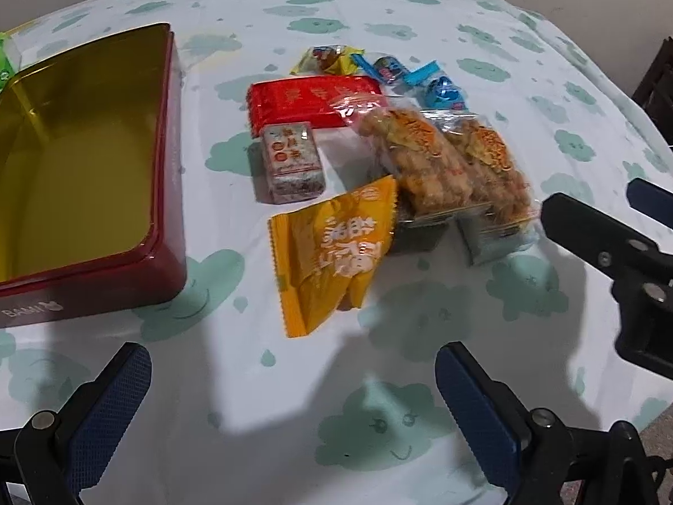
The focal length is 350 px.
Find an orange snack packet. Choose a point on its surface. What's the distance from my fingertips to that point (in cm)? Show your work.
Where the fingertips would meet: pixel (294, 336), depth ≈ 13.1 cm
Orange snack packet: pixel (329, 246), depth ≈ 15.4 cm
Ahead = object depth − fingertip depth = 15.4 − 13.1 = 2.3 cm
Right of the fingertips ≈ 1.6 cm
Down from the fingertips ≈ -3.5 cm
Total distance = √(ahead² + right² + down²) = √(2.3² + 1.6² + (-3.5)²) = 4.5 cm
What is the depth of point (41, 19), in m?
0.426
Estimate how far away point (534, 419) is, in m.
0.061
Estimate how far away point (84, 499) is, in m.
0.115
